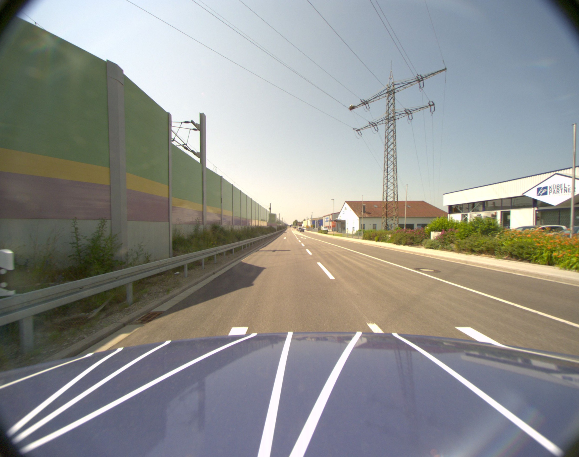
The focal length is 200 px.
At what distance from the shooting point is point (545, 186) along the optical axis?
68.2ft

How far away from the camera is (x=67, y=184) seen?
5.17 meters

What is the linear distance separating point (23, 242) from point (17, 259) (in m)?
0.39

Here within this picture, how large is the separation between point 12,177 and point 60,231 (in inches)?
53.9

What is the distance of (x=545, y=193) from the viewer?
20.9 metres

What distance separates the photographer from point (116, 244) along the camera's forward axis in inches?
235

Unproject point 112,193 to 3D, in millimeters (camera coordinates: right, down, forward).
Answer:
(-5194, -1087, 5943)

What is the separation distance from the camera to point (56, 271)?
16.6 ft

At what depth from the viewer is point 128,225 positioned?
6.48 metres

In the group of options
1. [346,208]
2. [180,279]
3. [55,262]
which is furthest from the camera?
[346,208]

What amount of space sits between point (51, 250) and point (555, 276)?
1494 cm

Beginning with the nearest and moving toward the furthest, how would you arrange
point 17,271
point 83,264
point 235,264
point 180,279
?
1. point 17,271
2. point 83,264
3. point 180,279
4. point 235,264

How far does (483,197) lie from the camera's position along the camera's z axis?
28591mm

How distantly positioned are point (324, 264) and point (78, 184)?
837 centimetres

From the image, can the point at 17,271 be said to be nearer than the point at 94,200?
Yes

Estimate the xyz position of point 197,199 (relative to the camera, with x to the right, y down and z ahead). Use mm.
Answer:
(-6618, -2241, 14395)

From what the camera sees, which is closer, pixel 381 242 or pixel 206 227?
pixel 206 227

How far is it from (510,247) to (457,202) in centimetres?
2951

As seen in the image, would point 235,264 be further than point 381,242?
No

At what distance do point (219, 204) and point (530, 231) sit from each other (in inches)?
818

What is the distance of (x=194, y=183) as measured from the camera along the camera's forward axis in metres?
14.0

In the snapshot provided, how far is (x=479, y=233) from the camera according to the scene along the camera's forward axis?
12.0 meters

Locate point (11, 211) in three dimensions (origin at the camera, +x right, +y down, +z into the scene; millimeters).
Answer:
(-6144, -419, 4470)
